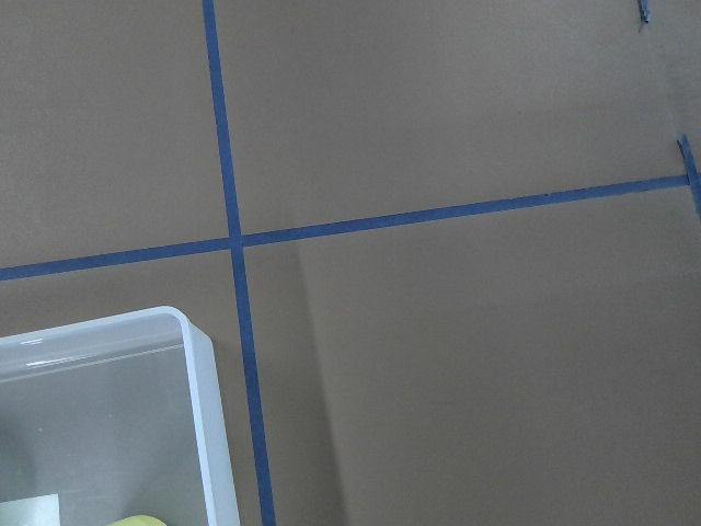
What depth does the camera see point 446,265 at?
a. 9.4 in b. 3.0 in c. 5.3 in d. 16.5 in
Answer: d
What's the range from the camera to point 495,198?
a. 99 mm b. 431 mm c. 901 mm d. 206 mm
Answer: b
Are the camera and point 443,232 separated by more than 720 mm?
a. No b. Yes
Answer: a
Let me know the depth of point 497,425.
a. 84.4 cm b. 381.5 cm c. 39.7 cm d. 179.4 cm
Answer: c
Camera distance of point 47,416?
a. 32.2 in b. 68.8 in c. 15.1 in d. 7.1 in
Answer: c
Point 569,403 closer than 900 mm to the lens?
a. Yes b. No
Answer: a
